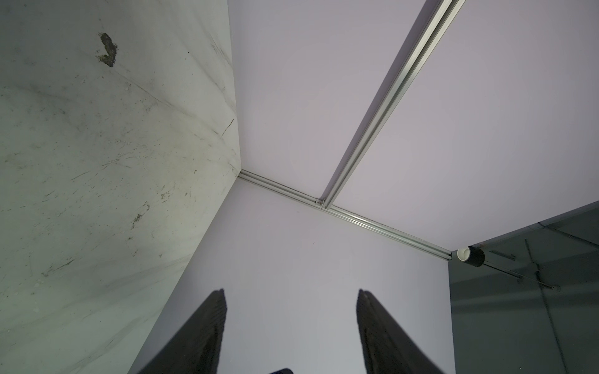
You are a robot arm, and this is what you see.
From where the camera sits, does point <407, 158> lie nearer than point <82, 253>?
No
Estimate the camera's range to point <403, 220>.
81.5 centimeters
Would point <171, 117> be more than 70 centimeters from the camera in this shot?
No
